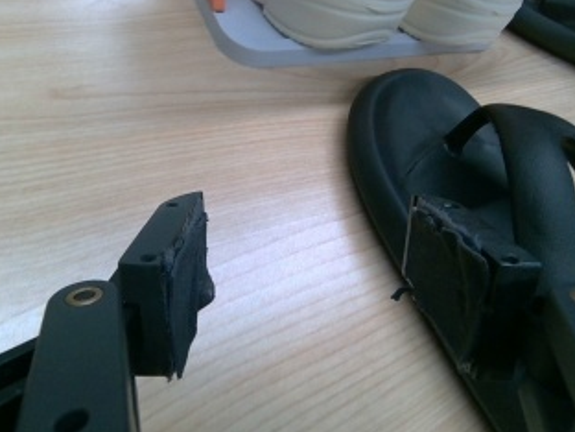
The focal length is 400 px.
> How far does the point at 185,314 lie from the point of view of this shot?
Close to 8.4 cm.
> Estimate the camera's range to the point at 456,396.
Depth: 17.9 cm.
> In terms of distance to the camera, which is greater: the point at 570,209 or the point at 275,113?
It's the point at 275,113.
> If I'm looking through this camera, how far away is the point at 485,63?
Maybe 31.8 cm.
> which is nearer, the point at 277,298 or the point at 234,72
The point at 277,298 sits closer.
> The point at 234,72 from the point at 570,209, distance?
Straight line: 17.2 cm.
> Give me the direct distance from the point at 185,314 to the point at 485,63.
About 32.4 cm, straight-line.
